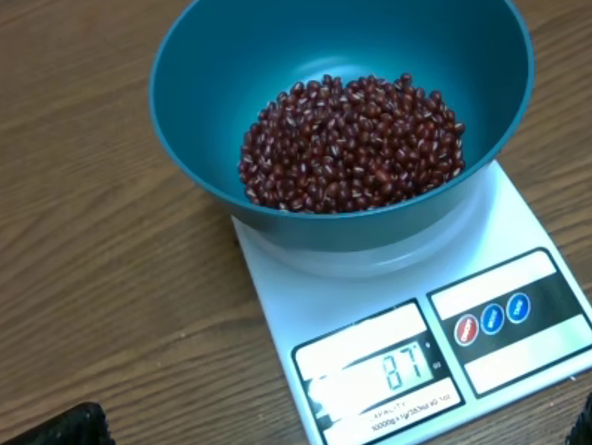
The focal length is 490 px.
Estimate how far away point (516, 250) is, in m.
0.249
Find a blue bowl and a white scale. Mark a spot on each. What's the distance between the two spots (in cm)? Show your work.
Blue bowl: pixel (342, 113), depth ~ 25.8 cm
White scale: pixel (442, 343), depth ~ 23.4 cm
Gap across the image ~ 12.8 cm
Depth gap = 25.8 - 23.4 = 2.4 cm
Total distance = sqrt(gap across the image**2 + depth gap**2) = sqrt(12.8**2 + 2.4**2) = 13.0 cm
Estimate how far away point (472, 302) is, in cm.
24.0
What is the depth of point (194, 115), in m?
0.239
